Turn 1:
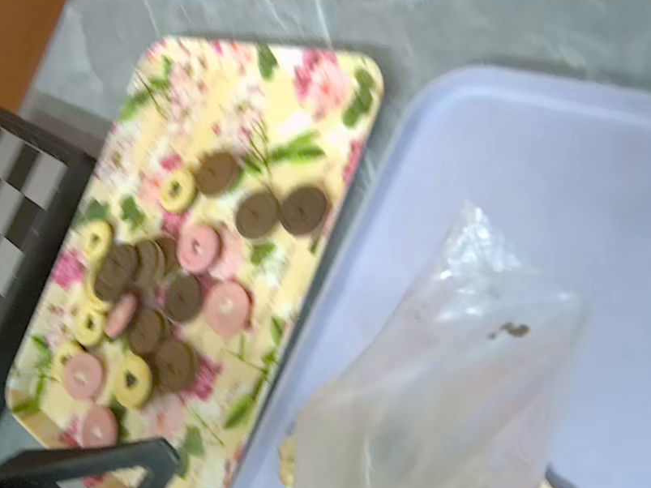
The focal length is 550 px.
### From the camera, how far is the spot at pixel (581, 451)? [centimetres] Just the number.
24.4

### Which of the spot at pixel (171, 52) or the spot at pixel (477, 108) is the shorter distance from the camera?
spot at pixel (477, 108)

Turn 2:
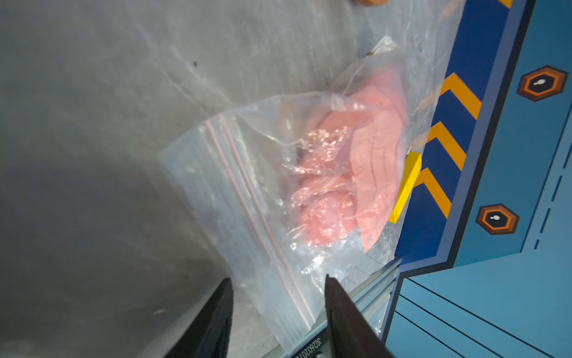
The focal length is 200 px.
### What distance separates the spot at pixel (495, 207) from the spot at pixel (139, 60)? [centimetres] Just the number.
47.1

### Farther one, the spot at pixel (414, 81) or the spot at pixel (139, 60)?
spot at pixel (414, 81)

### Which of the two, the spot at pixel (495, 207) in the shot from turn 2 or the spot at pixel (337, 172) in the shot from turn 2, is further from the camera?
spot at pixel (495, 207) in the shot from turn 2

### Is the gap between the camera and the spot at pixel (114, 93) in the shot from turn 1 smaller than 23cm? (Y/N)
N

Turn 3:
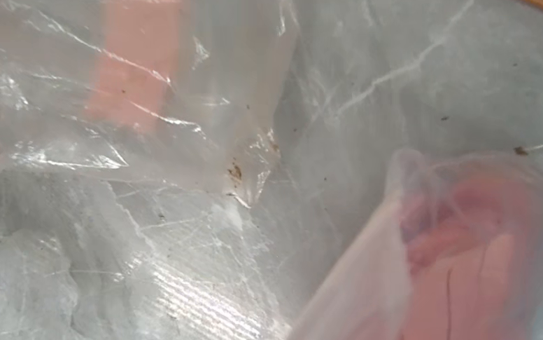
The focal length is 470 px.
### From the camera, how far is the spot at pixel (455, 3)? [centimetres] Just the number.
20.3

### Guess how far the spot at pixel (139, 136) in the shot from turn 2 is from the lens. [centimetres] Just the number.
6.7

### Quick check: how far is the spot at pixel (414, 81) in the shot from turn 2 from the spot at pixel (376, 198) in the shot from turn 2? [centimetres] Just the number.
18.2

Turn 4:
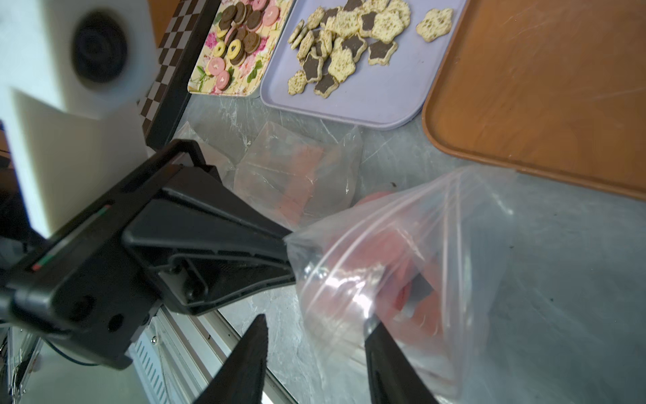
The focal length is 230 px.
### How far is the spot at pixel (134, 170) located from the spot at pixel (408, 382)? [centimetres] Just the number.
14.4

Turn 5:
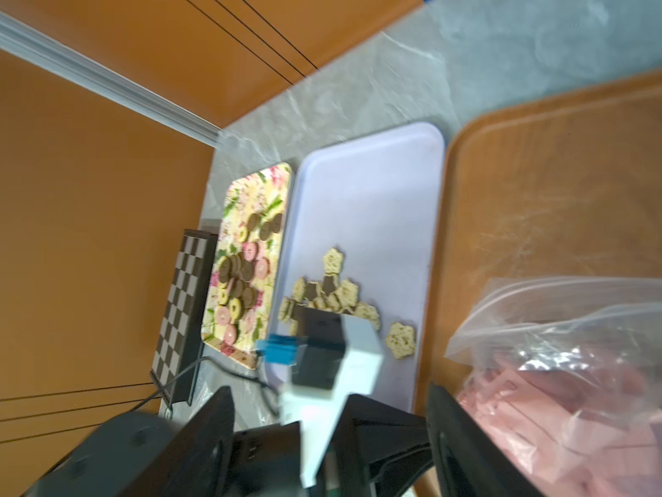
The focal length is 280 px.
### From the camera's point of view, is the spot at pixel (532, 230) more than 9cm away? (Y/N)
Y

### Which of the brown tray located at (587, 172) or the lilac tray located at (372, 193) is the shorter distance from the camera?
brown tray

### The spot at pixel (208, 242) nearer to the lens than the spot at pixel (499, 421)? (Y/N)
N

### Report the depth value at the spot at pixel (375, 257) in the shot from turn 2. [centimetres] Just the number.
27.9

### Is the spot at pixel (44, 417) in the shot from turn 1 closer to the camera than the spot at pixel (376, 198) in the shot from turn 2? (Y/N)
N

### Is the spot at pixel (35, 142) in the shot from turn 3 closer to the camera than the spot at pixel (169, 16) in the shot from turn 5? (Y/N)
Y

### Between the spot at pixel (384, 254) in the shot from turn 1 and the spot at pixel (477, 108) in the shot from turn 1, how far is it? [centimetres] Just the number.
8.6

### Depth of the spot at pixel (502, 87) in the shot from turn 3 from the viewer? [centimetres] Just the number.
20.3

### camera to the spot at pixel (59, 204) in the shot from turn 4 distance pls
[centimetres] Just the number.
8.6

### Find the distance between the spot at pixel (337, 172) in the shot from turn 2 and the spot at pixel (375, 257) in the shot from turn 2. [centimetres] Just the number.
23.2

